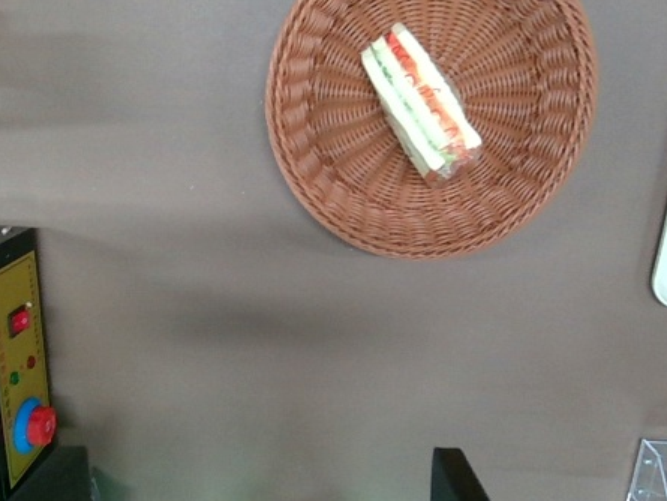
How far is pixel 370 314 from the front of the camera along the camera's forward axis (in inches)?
25.22

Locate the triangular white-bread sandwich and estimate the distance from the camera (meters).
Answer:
(421, 101), 0.495 meters

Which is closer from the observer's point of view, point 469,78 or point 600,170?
point 469,78

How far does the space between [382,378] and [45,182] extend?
1.389 ft

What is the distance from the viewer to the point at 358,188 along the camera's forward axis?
1.941 ft

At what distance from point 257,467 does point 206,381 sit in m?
0.127

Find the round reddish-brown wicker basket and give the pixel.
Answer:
(320,129)

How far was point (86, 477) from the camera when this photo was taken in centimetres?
14.6

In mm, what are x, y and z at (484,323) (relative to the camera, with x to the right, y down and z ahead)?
(166, 81, 645)

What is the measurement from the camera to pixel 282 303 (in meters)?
0.636

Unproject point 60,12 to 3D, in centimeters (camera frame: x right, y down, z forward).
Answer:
(-26.3, -22.8, 55.3)

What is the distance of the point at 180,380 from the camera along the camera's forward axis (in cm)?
65.9

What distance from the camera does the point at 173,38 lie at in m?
0.562

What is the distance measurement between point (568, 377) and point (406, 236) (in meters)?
0.263

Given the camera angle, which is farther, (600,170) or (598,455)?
(598,455)

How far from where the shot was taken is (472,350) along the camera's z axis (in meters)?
0.653

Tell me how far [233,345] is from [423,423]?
24.0 centimetres

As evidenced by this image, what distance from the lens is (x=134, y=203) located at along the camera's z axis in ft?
1.981

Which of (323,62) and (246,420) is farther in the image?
(246,420)
